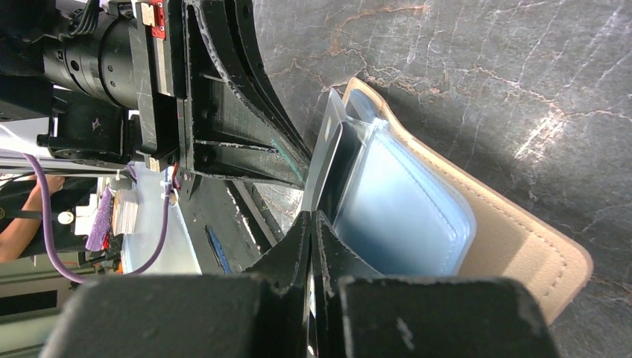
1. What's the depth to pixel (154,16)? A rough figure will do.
about 14 centimeters
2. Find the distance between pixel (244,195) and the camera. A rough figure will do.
about 32 centimeters
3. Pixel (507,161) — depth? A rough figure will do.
about 13 centimeters
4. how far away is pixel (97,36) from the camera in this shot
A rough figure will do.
about 18 centimeters
